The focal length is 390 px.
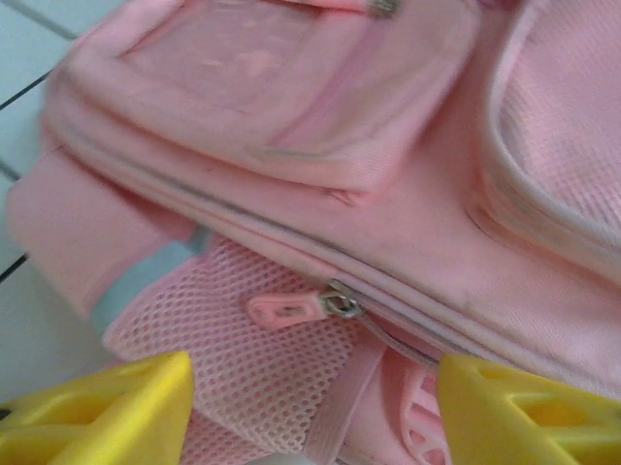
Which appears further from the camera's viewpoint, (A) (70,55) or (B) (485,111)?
(A) (70,55)

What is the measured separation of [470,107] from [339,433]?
0.12 meters

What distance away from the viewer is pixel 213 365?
0.13 meters

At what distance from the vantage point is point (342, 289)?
12.0 cm

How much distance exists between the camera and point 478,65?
133 millimetres

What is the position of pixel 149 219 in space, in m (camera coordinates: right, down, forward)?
(-0.063, -0.006, 0.153)

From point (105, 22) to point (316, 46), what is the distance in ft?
0.34

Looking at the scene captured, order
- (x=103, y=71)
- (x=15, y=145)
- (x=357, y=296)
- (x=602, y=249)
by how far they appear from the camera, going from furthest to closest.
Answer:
(x=15, y=145) > (x=103, y=71) > (x=357, y=296) > (x=602, y=249)

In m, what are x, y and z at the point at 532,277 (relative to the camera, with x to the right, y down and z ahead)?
(0.063, 0.012, 0.107)

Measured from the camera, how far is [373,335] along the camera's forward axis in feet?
0.44

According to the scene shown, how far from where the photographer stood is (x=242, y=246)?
5.70 inches

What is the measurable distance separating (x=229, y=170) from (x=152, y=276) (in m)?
0.05

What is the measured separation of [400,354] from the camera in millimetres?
129

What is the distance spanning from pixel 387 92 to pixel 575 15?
0.228 feet

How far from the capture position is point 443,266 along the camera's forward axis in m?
0.11

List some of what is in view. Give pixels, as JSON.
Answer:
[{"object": "mesh side pocket", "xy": [243, 387]}]

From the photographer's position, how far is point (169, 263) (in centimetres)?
14.1
